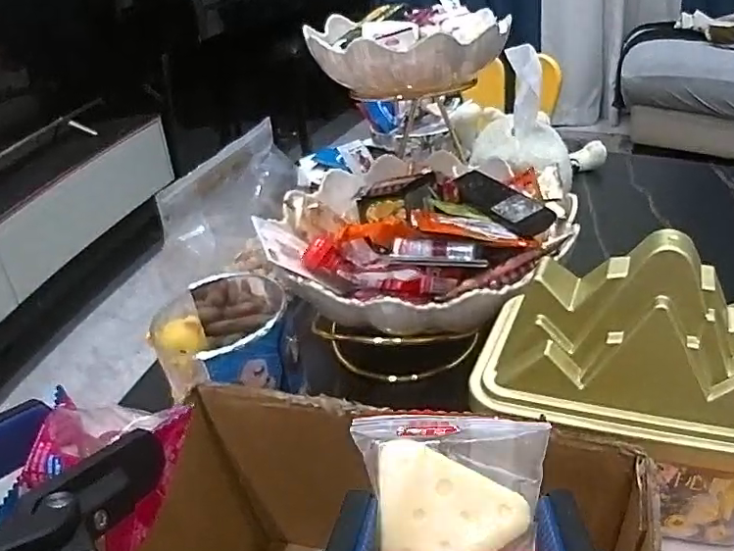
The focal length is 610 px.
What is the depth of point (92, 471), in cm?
12.6
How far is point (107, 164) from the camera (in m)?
1.313
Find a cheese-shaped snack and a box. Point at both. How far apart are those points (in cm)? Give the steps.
Cheese-shaped snack: at (440, 511), depth ≈ 11.7 cm
Box: at (266, 467), depth ≈ 32.1 cm
Difference across the image ≈ 11.0 cm
Depth difference = 32.1 − 11.7 = 20.4 cm
Straight-line distance = √(difference across the image² + depth difference²) = √(11.0² + 20.4²) = 23.2 cm
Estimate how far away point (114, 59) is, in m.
1.439
